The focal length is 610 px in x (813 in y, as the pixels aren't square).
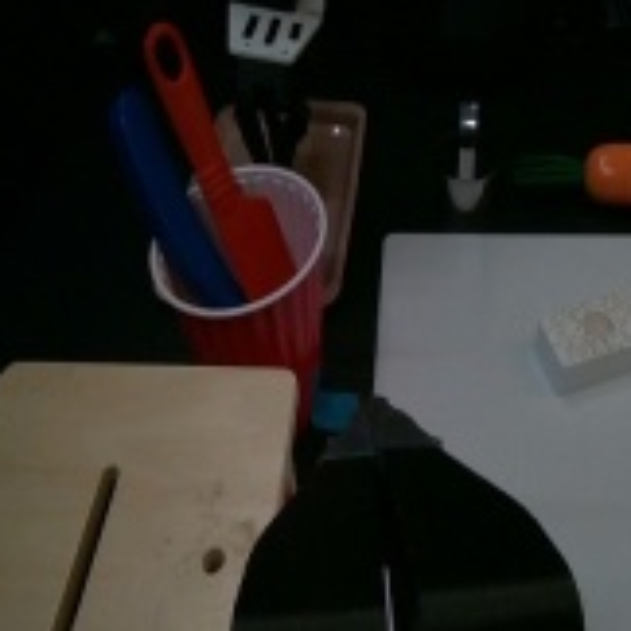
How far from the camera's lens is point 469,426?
0.391 m

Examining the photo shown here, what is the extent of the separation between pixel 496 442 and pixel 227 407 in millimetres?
189

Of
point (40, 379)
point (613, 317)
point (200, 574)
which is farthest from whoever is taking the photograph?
point (613, 317)

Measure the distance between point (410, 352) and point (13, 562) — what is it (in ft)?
0.889

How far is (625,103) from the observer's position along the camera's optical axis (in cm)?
59.4

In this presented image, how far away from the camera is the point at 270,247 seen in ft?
1.371

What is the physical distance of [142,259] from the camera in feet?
1.811

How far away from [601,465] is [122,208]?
0.453 m

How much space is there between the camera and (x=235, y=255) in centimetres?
40.7

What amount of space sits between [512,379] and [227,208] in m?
0.208

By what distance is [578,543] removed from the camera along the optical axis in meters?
0.336

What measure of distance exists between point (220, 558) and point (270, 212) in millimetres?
217

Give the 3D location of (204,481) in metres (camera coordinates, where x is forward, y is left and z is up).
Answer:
(0.256, 0.046, -0.052)

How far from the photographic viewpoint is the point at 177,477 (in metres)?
0.259

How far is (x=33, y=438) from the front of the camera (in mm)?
283

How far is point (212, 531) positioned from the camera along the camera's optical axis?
242mm

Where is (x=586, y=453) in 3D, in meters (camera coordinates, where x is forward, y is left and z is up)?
(0.367, -0.169, -0.065)

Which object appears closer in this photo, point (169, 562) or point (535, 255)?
point (169, 562)

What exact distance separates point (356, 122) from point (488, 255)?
20.2cm

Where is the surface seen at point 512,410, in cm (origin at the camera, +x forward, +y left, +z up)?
(39.3, -13.0, -4.7)

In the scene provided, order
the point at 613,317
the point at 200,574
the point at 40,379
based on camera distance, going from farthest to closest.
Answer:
the point at 613,317 → the point at 40,379 → the point at 200,574

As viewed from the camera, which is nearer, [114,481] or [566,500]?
[114,481]

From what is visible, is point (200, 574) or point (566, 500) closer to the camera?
point (200, 574)
